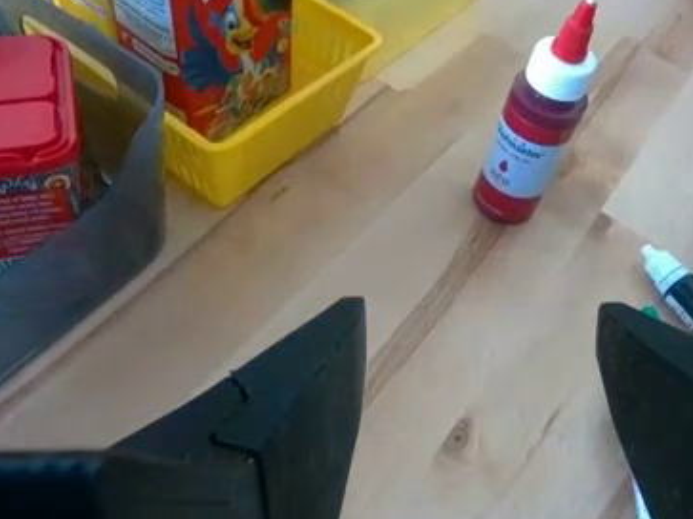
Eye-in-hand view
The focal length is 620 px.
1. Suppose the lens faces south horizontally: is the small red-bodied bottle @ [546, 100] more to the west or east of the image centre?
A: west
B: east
A
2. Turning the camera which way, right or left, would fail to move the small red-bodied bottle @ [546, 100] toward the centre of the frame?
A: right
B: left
B
